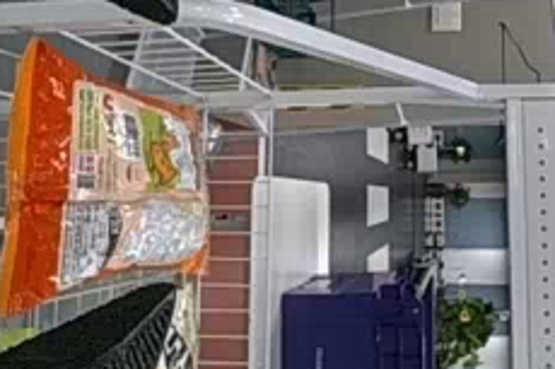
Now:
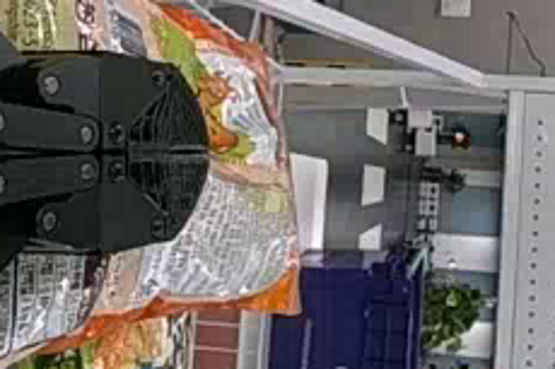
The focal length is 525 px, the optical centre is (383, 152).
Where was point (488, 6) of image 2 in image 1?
[479, 17]
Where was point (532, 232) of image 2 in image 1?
[541, 244]
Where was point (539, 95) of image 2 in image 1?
[536, 102]
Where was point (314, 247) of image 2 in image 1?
[321, 273]
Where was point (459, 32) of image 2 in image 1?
[452, 45]
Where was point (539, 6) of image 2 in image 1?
[530, 14]
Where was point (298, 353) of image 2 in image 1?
out of view
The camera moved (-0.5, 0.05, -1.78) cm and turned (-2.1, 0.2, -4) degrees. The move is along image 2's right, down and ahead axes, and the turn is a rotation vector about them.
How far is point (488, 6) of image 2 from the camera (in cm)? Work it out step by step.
Same point in image 1: (479, 17)
Lens distortion: small
Without the rotation = (479, 17) rotated by (2.1, -0.2, 4) degrees = (488, 3)
Shift in y = 3 - 6 = -3 px, too small to triangulate
Estimated depth: about 218.4 cm
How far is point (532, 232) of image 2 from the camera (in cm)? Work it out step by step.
Same point in image 1: (541, 244)
Lens distortion: small
Without the rotation = (541, 244) rotated by (2.1, -0.2, 4) degrees = (532, 235)
Shift in y = 235 - 232 = 3 px, too small to triangulate
Estimated depth: about 52.2 cm
